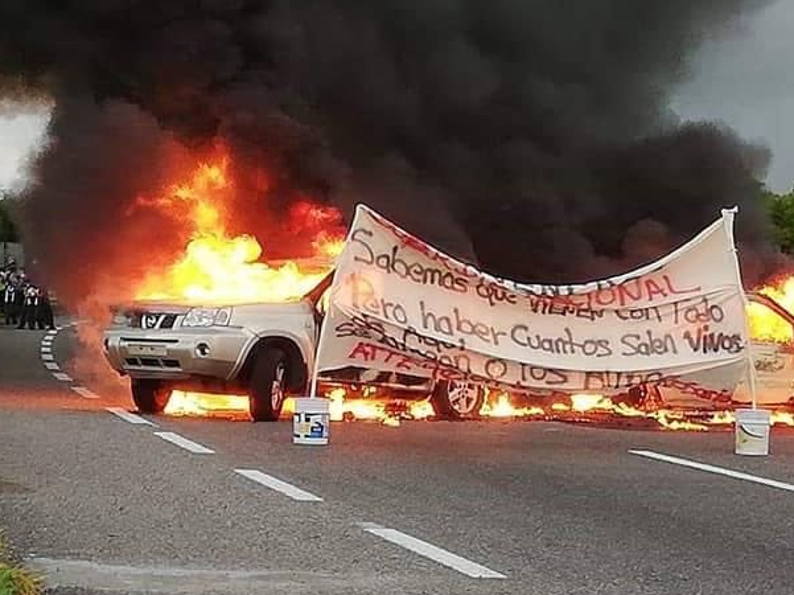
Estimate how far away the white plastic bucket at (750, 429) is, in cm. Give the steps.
Endpoints: (752, 408), (753, 456)
Actual size ≈ 39.0 cm
Size in the image = √((753 − 752)² + (456 − 408)²) = 48 px
Focal length ≈ 1520 px
Depth = focal length × actual size / size in the image = 1520 × 39.0 / 48 = 1235.0 cm
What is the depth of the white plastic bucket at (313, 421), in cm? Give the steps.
Endpoints: (312, 396), (312, 445)
Actual size ≈ 38.0 cm
Size in the image = 445 − 396 = 49 px
Depth = focal length × actual size / size in the image = 1520 × 38.0 / 49 = 1178.8 cm
